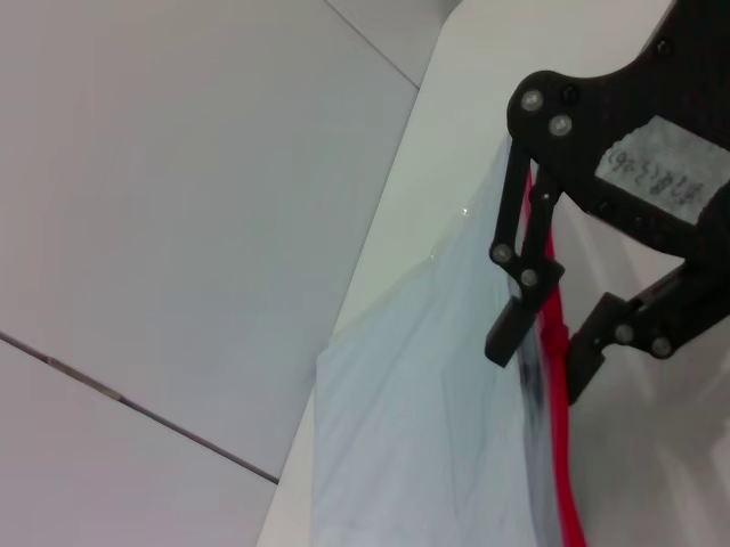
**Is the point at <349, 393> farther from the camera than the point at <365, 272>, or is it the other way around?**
The point at <365, 272>, it's more distant.

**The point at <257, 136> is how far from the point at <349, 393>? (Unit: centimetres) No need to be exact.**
I'd say 20 cm.

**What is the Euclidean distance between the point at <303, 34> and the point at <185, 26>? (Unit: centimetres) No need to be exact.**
It's about 12 cm.

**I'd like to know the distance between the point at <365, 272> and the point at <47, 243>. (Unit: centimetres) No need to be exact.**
It comes to 25 cm.

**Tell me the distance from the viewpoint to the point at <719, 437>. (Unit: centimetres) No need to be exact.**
That's 25 cm.

